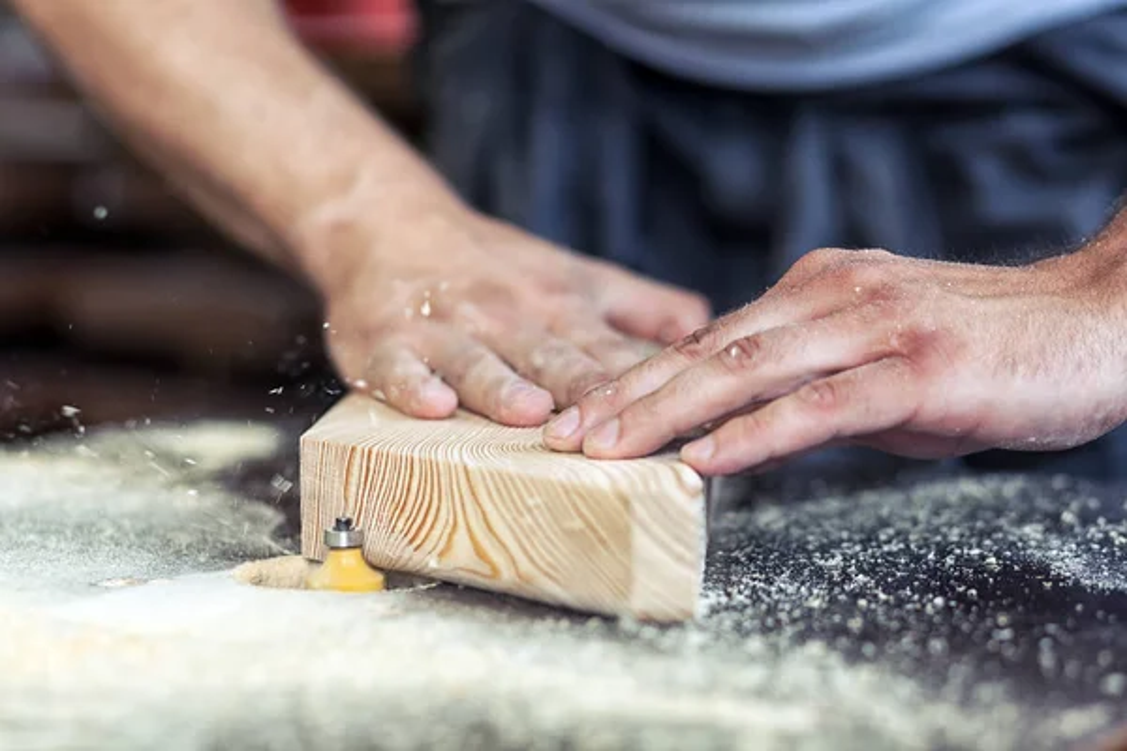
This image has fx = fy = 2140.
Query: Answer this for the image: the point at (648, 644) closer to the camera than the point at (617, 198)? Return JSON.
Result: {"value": true}
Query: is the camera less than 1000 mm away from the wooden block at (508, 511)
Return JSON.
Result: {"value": true}
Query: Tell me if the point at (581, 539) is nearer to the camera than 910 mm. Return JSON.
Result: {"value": true}
